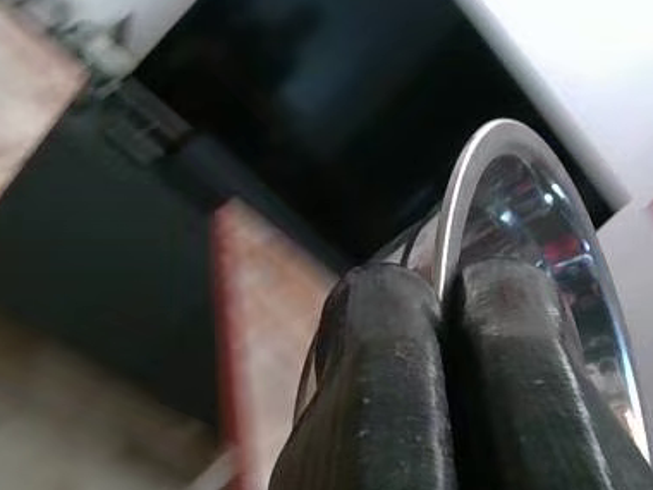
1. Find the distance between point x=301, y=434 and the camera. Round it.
6 cm
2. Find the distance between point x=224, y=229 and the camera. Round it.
73 cm
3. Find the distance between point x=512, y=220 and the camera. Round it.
19 cm
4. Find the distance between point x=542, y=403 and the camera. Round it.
6 cm
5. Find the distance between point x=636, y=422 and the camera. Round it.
20 cm
